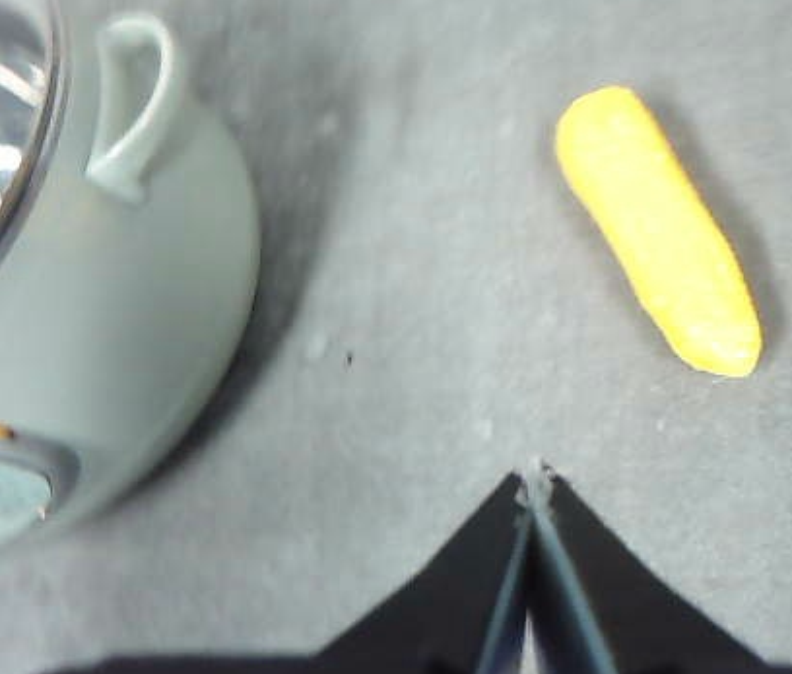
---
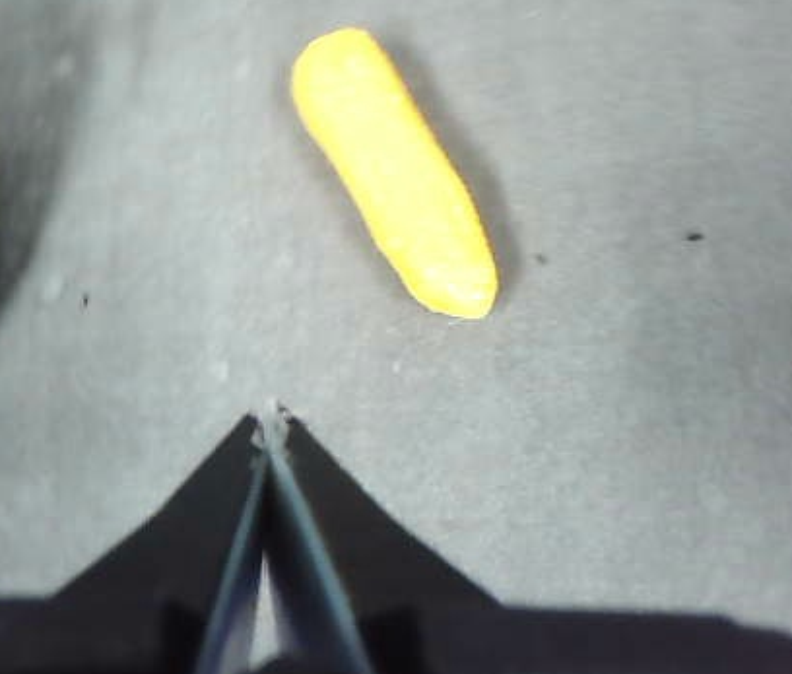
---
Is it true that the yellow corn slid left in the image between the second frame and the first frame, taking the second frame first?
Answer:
no
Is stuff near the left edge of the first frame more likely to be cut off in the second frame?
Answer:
yes
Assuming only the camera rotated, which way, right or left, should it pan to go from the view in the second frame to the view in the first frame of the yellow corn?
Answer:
left
